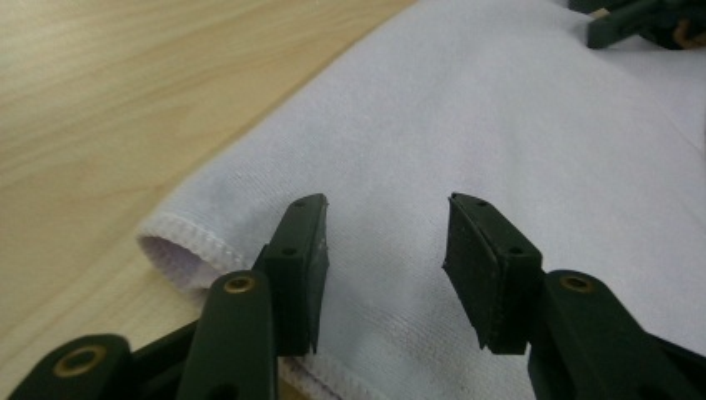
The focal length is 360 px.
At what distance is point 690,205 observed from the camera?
0.186 meters

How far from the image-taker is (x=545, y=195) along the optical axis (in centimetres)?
16.3

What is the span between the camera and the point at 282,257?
0.069 m

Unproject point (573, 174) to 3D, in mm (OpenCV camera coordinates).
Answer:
(110, -12, 176)

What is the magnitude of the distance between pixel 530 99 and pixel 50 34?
0.221 meters

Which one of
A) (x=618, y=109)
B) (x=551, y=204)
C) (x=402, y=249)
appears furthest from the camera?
(x=618, y=109)

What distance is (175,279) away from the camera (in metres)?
0.097

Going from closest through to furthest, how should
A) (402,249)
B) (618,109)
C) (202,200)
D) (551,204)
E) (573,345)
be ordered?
(573,345)
(202,200)
(402,249)
(551,204)
(618,109)

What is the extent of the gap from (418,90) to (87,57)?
134 millimetres

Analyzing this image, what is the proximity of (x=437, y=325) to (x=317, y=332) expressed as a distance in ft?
0.115

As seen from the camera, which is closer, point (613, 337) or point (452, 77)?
point (613, 337)

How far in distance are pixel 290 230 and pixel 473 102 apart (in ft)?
0.445

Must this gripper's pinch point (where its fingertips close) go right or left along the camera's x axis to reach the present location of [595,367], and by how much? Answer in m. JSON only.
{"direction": "right", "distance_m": 0.023}

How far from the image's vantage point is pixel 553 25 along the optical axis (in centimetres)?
26.1

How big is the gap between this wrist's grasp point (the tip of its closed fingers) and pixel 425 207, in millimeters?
19

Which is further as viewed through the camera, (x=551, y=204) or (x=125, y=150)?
(x=551, y=204)

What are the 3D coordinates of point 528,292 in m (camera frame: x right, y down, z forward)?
(0.035, 0.018, 0.071)

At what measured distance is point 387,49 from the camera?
6.85 inches

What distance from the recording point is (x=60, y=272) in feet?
0.318

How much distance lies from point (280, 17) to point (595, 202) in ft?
0.588

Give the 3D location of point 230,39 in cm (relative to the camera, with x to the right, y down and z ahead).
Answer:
(-5.5, -7.3, 16.3)

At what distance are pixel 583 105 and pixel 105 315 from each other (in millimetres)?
251

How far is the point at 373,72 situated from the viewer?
0.161 meters

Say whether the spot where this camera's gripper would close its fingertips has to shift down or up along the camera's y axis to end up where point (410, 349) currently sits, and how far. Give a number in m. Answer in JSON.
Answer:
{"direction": "down", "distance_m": 0.031}

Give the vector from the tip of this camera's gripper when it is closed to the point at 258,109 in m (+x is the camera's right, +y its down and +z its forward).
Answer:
(-0.049, -0.044, 0.035)

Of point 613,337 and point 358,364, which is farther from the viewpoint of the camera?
point 358,364

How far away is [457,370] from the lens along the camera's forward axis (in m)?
0.093
